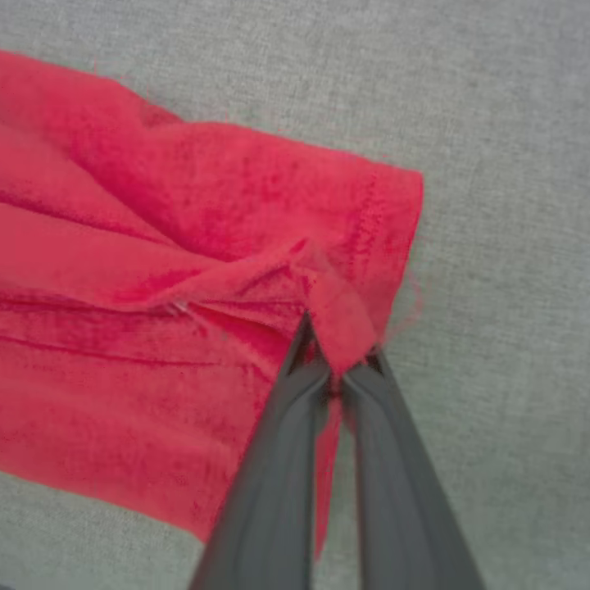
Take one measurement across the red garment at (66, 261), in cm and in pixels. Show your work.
Physical span ≈ 14.3 cm
Edge pixels: (3, 471), (120, 86)
Span in pixels = √((120 - 3)² + (471 - 86)²) = 402 px
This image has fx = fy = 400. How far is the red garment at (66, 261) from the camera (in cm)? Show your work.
Distance from the camera = focal length · physical span / span in pixels = 400 · 14.3 / 402 = 14.2 cm
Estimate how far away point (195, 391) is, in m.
0.136
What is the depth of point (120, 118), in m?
0.134
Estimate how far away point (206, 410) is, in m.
0.136
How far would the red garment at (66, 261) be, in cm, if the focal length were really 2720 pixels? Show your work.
Distance from the camera = focal length · physical span / span in pixels = 2720 · 14.3 / 402 = 96.8 cm
